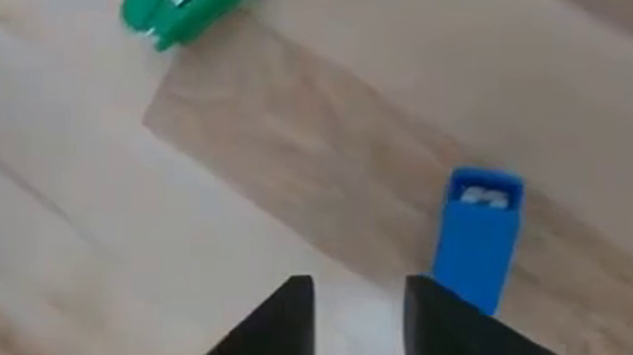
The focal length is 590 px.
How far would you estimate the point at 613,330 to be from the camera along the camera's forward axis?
5.94 inches

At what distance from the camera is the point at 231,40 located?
0.175 meters

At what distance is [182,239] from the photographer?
0.601ft

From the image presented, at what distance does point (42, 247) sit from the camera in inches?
7.80

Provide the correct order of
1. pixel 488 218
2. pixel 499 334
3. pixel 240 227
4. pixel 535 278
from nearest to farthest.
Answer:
pixel 499 334
pixel 488 218
pixel 535 278
pixel 240 227

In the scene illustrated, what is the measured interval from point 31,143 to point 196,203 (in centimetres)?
6.4

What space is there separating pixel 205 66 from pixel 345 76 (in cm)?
4.3

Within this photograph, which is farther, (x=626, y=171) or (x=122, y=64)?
(x=122, y=64)

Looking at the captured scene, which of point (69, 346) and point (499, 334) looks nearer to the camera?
point (499, 334)

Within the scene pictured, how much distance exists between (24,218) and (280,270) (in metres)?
0.094

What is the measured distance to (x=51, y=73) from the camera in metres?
0.193

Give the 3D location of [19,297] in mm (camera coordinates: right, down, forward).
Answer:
(-104, 42, 202)

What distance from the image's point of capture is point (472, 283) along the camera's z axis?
14.0 centimetres

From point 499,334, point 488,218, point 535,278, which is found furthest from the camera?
point 535,278

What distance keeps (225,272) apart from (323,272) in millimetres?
31

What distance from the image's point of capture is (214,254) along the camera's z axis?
18.0 cm

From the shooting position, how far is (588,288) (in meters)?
0.152

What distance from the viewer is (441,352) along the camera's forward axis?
0.082 meters

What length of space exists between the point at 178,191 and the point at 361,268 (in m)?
0.062

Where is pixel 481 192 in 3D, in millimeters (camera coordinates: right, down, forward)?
(39, 4, 141)

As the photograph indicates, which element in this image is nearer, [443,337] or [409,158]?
[443,337]

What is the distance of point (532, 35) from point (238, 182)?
0.298 feet

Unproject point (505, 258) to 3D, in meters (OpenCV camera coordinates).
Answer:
(0.043, 0.019, 0.134)
